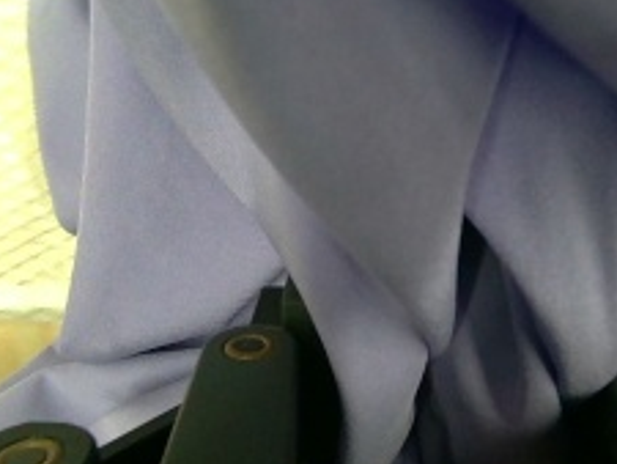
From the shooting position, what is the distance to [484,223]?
0.069m

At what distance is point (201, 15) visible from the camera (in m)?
0.073

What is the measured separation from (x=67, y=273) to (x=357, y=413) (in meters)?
0.177

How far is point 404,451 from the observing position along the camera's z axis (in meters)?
0.083

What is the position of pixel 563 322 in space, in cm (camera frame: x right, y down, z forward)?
(3.0, 1.1, 6.6)

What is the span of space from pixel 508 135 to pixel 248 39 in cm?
3.3

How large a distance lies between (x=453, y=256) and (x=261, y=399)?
29mm

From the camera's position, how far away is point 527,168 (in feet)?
0.218

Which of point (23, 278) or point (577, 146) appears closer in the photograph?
point (577, 146)

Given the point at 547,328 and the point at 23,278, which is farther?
the point at 23,278

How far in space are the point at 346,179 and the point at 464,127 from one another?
0.051 ft

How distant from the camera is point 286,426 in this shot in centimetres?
6.2

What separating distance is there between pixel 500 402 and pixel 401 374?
0.013m

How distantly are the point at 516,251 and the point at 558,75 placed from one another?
0.066 feet

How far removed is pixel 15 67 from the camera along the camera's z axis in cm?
20.1

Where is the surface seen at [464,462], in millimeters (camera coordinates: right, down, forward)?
(21, 31, 77)

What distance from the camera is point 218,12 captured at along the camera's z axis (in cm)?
7.2

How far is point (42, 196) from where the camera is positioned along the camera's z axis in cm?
21.7

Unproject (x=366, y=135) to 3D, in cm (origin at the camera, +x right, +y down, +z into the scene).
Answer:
(0.7, -1.1, 7.1)

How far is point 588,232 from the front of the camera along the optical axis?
0.215 ft

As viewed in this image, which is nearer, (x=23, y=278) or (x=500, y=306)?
(x=500, y=306)
